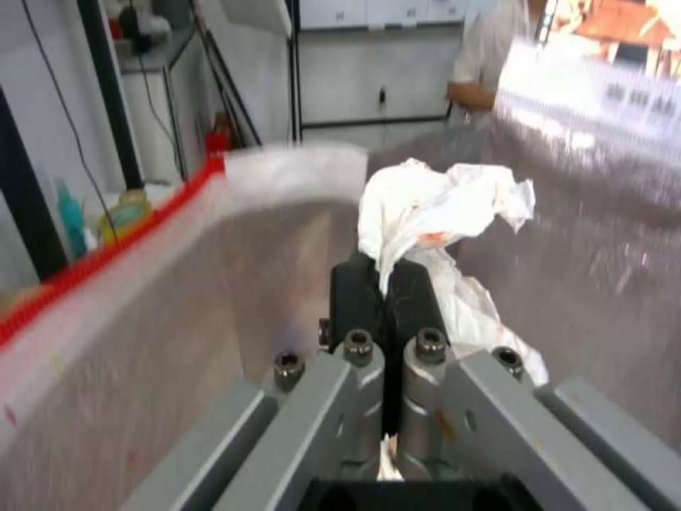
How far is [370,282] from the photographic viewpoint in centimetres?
12.1

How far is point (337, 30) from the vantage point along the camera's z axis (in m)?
2.523

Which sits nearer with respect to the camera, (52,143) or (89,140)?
(52,143)

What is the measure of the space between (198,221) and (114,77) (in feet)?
3.840

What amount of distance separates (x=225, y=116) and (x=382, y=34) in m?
1.318

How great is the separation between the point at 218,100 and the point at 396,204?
2.869m

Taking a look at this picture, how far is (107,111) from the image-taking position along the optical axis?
109.3 cm

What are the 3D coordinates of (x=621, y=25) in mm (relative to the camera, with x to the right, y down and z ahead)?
(739, -453, 895)

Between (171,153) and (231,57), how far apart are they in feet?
4.034

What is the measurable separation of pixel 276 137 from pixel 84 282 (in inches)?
113.49

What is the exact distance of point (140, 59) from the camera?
151.6 cm

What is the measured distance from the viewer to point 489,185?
5.57 inches

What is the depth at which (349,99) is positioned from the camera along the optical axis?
2868 mm

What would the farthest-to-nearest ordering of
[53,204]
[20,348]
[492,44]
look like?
[492,44], [53,204], [20,348]

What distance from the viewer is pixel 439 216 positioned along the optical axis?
0.431ft

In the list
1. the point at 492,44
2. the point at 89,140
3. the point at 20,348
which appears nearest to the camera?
the point at 20,348

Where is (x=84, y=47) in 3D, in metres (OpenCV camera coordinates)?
(-0.760, -0.465, 1.020)

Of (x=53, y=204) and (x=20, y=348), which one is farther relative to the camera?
(x=53, y=204)

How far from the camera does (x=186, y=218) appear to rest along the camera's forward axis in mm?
193

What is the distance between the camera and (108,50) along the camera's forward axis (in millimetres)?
1060

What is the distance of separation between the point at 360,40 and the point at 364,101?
355mm

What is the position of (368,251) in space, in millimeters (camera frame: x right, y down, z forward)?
(11, -1, 132)

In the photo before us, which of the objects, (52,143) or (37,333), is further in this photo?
(52,143)
